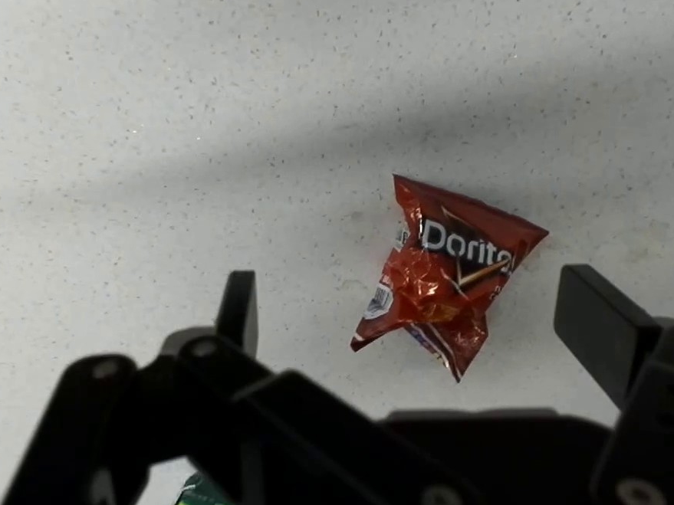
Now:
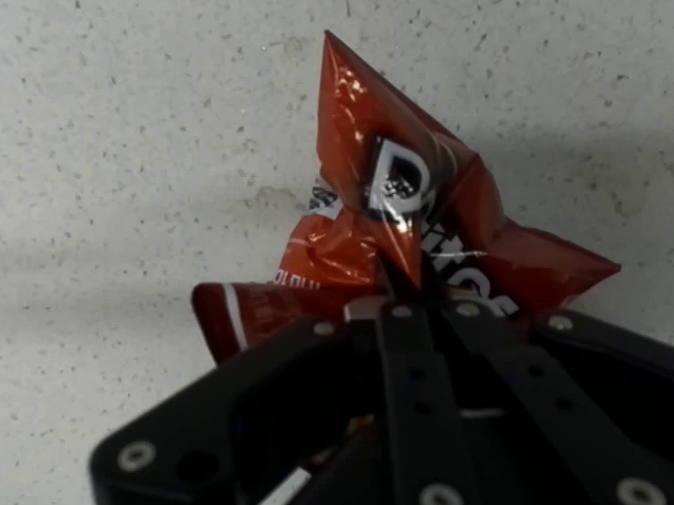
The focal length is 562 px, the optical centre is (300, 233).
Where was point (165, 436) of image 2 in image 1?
on the gripper
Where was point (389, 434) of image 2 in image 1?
on the gripper
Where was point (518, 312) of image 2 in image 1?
moved
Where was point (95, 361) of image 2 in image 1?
hidden
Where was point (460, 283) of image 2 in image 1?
moved
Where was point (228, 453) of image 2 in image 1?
on the gripper
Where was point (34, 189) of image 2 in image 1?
hidden
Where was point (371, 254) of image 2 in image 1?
moved
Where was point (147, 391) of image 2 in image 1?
hidden
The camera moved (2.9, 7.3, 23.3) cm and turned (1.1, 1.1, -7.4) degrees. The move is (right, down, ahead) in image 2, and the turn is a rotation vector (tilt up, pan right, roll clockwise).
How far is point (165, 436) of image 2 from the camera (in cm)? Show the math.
Same point in image 1: it moves with the camera, so can't triangulate
Depth by eye ≈ 9.1 cm
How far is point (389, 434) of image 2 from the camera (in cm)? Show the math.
Same point in image 1: it moves with the camera, so can't triangulate
Depth by eye ≈ 8.4 cm
